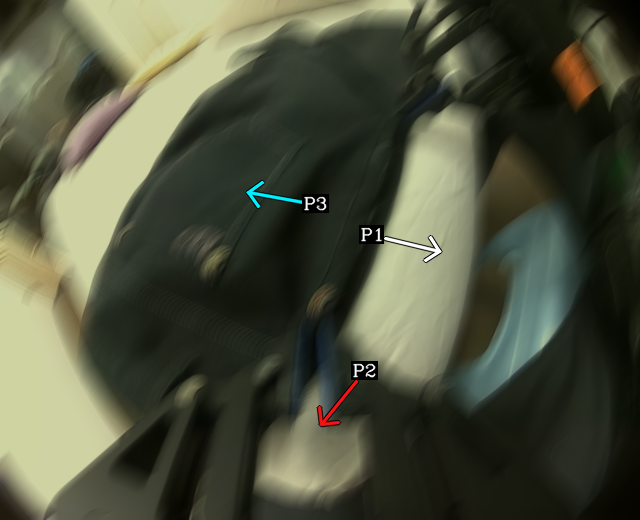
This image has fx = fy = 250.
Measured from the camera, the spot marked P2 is 9.8 centimetres away.
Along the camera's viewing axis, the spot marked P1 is 12.6 centimetres out.
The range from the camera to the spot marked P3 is 13.5 centimetres.
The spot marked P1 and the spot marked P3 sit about 11.3 centimetres from each other.
